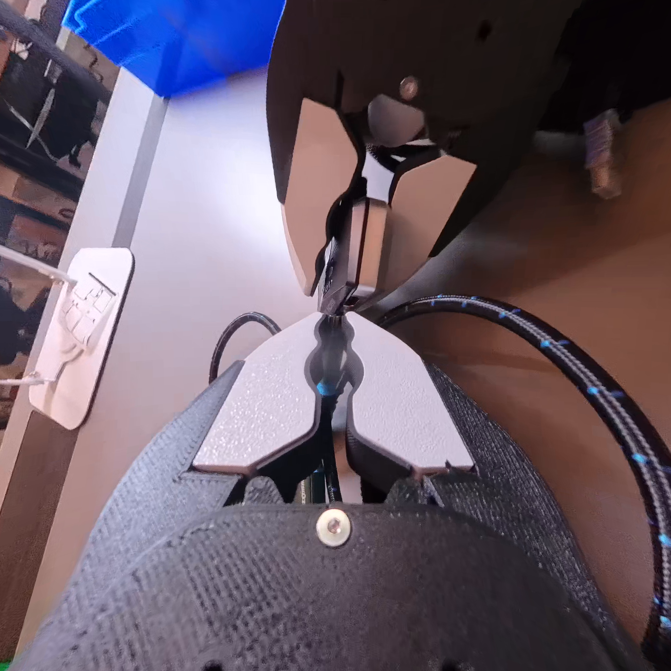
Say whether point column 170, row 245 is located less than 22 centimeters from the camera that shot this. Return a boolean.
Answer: False
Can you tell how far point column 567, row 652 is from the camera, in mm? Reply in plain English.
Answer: The distance between the lens and point column 567, row 652 is 38 millimeters.
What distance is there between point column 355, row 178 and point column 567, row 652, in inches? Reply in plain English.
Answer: The distance from point column 355, row 178 to point column 567, row 652 is 5.3 inches.
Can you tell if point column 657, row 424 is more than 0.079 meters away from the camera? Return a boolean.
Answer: True
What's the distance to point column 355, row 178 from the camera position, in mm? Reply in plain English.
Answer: In camera coordinates, point column 355, row 178 has a depth of 116 millimeters.
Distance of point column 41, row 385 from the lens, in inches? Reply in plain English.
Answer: From where the picture was taken, point column 41, row 385 is about 15.1 inches away.
